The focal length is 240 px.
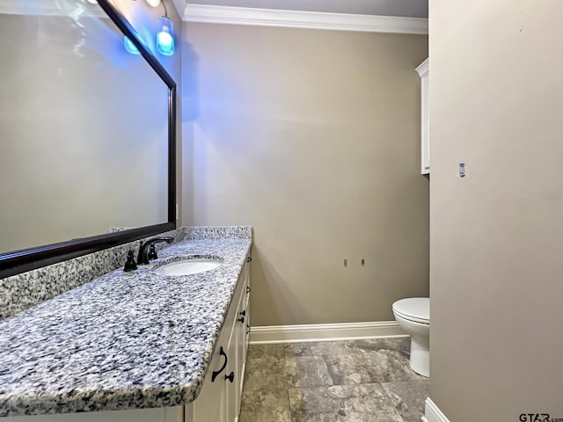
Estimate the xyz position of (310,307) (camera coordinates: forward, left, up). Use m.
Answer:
(2.01, -0.24, -0.82)

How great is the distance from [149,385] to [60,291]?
0.64m

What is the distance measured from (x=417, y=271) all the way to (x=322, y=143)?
4.55ft

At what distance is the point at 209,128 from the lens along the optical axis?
194cm

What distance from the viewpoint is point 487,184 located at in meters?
0.91

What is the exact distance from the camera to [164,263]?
121cm

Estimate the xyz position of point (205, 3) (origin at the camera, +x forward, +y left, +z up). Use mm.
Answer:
(1854, 594, 1618)

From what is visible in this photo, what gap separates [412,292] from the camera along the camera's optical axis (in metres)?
2.07

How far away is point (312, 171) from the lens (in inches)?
78.9

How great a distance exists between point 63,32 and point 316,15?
182 cm

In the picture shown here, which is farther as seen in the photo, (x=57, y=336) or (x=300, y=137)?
(x=300, y=137)

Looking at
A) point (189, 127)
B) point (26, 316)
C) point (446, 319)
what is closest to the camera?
point (26, 316)

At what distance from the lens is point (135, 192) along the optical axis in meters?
1.28

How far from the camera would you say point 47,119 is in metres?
0.76

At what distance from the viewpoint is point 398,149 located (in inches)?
81.2

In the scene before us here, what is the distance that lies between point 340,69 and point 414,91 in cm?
68

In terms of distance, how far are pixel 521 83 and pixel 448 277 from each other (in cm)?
80

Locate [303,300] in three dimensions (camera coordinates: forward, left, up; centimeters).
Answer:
(201, -18, -76)

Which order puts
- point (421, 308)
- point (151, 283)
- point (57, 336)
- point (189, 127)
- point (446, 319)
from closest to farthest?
1. point (57, 336)
2. point (151, 283)
3. point (446, 319)
4. point (421, 308)
5. point (189, 127)

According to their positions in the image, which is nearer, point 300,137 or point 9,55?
point 9,55

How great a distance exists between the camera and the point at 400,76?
206cm

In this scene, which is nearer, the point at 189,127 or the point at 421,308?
the point at 421,308

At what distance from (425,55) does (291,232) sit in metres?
1.94
